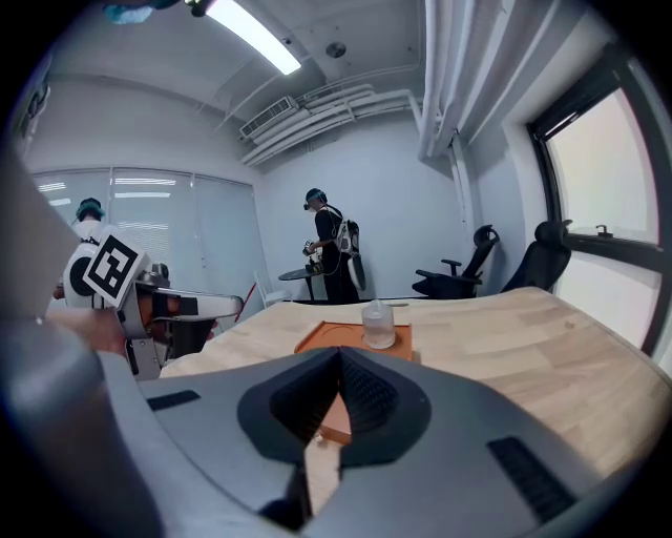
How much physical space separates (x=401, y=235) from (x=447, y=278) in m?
0.884

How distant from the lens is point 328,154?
83.10 inches

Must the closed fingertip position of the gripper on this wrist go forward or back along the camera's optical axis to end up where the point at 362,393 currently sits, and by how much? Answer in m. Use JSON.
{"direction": "back", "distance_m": 0.035}

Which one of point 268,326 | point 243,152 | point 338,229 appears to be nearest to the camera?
point 268,326

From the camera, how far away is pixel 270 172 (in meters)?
2.486

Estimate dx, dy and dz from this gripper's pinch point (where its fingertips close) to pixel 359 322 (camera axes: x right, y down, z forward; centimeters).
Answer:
(8.3, 14.8, 45.3)

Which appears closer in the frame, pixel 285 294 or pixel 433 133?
pixel 433 133

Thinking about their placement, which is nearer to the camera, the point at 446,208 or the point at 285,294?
the point at 446,208

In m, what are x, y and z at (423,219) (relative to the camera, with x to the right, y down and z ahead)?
(1.075, -0.607, 1.829)

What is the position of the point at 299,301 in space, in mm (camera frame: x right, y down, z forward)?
(-681, 596, 2700)

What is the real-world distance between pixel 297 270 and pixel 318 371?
2.293 metres

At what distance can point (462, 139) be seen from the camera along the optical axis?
1165 millimetres

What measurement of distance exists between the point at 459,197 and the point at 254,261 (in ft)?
9.723

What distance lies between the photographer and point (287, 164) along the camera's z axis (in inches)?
92.98

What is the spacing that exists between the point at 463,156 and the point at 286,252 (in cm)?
277.8

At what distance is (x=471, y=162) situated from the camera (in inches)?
48.46

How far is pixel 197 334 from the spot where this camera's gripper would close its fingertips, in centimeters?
17.6

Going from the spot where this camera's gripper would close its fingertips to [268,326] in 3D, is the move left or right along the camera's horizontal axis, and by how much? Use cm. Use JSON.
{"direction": "left", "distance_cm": 29.4}

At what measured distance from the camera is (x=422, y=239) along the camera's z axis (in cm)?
187.5

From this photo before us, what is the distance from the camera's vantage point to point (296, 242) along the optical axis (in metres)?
2.480

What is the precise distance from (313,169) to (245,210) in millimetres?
1281

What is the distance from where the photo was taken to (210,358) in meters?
0.402

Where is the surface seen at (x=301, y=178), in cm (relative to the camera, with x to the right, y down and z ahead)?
(-58.5, -141.2, 229.8)

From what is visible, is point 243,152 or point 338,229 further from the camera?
point 243,152

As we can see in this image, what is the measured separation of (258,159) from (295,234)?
1.415 metres

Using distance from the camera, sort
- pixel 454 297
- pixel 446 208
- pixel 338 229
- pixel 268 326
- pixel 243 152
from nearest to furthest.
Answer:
pixel 268 326
pixel 454 297
pixel 338 229
pixel 446 208
pixel 243 152

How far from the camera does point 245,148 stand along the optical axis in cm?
218.5
